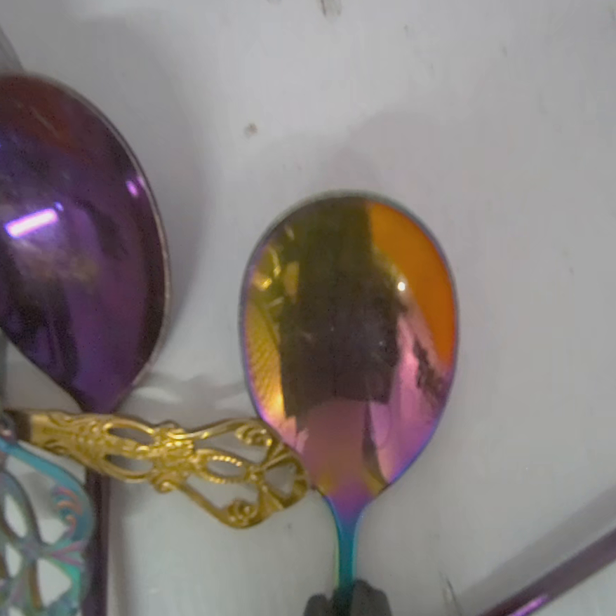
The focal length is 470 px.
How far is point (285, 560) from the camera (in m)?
0.099
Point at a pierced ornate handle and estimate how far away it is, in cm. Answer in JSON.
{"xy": [135, 451], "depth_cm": 9.3}
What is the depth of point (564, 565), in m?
0.097
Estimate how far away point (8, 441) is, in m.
0.090
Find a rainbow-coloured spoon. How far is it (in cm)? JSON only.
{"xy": [346, 290], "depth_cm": 8.1}
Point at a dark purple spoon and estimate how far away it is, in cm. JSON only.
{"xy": [46, 196], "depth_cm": 7.9}
